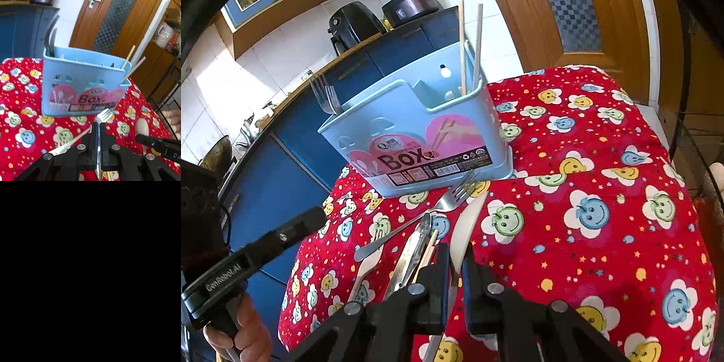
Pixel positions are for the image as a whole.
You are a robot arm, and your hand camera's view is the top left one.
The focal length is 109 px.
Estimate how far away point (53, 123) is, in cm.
19.7
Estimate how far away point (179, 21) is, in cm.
67.3
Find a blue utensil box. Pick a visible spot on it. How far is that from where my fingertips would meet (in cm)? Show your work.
Where the fingertips would meet: at (99, 125), depth ≈ 13.1 cm
Blue utensil box: at (84, 80), depth ≈ 17.9 cm
Ahead = object depth − fingertip depth = 17.9 − 13.1 = 4.8 cm
Right of the fingertips ≈ -2.5 cm
Down from the fingertips ≈ -6.2 cm
Straight-line distance = √(ahead² + right² + down²) = √(4.8² + (-2.5)² + (-6.2)²) = 8.2 cm
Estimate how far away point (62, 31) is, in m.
1.13
